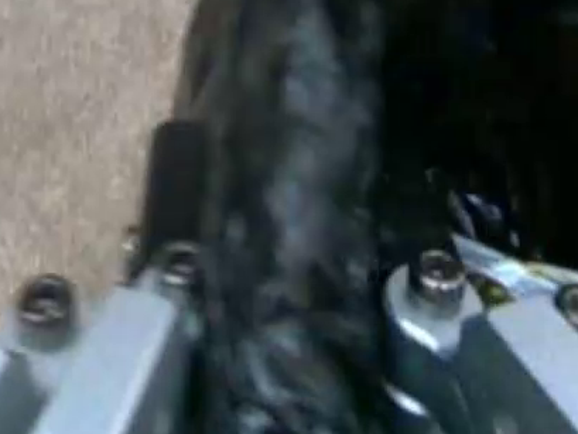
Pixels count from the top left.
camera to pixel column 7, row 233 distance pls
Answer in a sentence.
That's 30.9 cm.
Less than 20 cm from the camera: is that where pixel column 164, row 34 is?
no
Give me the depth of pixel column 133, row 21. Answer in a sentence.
It's 34.6 cm away.
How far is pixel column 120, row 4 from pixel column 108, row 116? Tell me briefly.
roughly 4.6 cm
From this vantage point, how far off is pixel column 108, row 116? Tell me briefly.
33.4 cm from the camera.
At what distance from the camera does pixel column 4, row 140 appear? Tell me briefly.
31.4 cm.
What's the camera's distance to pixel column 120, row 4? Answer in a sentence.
I'd estimate 34.5 cm.
